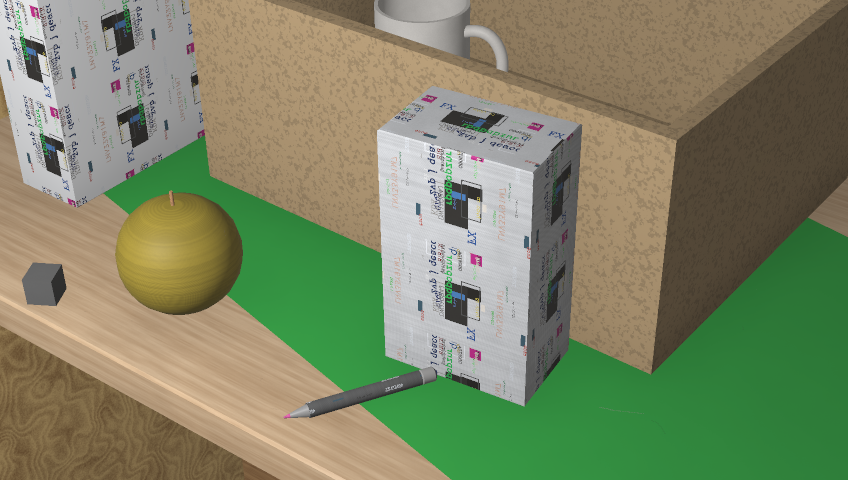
1. Please tell me the depth of pixel (828,101) as seen from the camera. Measure in inches.
36.3 inches.
2. Let me know the depth of pixel (676,87). Measure in inches.
42.1 inches.
3. Depth reading at the box at (478,240)? Measure in inches.
29.7 inches.
4. distance from camera to the pen at (365,393)? Measure in inches.
31.7 inches.
5. i need the depth for the cube at (44,284)
Measure in inches.
35.0 inches.
